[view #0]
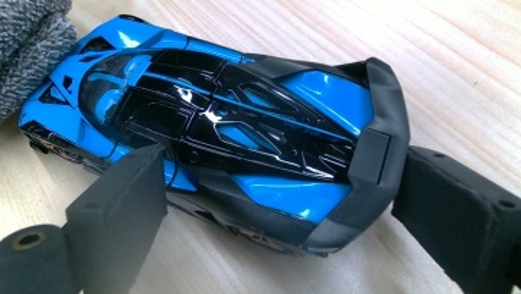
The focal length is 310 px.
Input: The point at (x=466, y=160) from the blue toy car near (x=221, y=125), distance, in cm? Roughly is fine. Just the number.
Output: 10
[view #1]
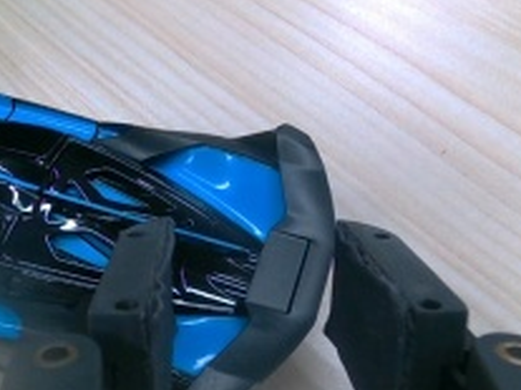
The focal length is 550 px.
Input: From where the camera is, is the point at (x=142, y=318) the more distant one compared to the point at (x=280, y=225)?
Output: No.
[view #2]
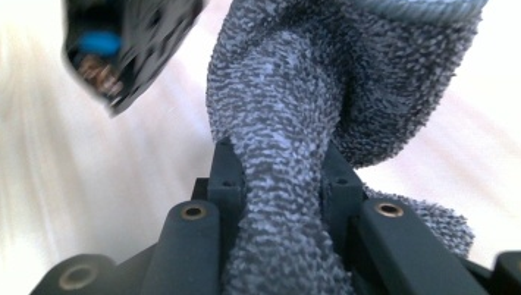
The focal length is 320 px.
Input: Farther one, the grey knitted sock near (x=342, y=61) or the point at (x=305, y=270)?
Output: grey knitted sock near (x=342, y=61)
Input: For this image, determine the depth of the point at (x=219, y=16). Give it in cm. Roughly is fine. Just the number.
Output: 26
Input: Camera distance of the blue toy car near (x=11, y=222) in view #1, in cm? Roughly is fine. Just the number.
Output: 10
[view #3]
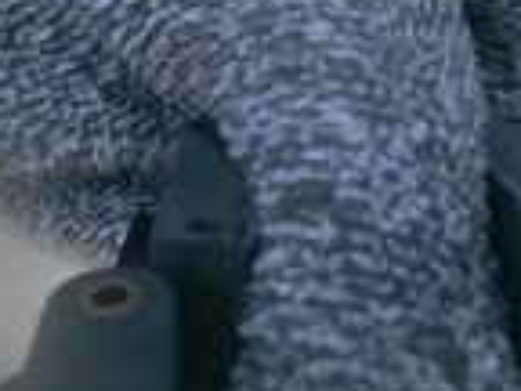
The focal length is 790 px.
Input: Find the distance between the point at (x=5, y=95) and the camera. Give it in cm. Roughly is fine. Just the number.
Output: 9
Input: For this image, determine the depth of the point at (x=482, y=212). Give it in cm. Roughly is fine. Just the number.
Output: 8
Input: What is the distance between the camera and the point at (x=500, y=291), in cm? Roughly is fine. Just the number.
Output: 8
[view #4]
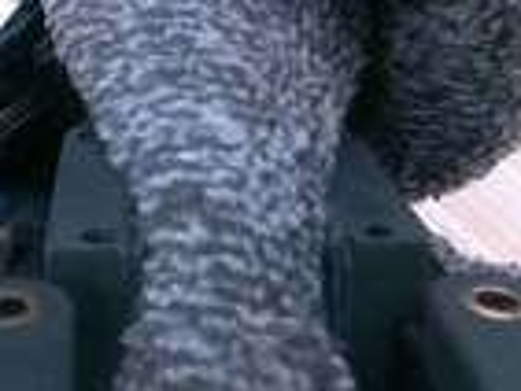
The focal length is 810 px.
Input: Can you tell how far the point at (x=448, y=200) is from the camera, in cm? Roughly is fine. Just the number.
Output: 27
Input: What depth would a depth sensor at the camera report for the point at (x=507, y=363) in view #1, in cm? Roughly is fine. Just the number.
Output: 7
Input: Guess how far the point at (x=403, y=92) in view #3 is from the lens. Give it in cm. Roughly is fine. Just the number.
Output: 8
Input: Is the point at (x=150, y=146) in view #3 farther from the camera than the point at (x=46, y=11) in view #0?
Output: No.
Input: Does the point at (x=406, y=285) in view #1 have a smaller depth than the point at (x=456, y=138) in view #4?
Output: Yes.
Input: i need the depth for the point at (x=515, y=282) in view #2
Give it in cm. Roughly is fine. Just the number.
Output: 6
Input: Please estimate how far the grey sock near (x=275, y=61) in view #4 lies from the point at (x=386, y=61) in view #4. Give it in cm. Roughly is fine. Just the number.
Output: 2
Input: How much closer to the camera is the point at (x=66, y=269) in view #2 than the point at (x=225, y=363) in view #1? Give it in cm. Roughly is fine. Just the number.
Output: 3
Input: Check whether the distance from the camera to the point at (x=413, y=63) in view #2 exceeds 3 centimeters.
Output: Yes.
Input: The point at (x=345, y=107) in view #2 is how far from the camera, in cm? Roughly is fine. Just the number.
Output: 10
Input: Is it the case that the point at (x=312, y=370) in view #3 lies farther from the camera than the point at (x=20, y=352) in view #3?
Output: No.
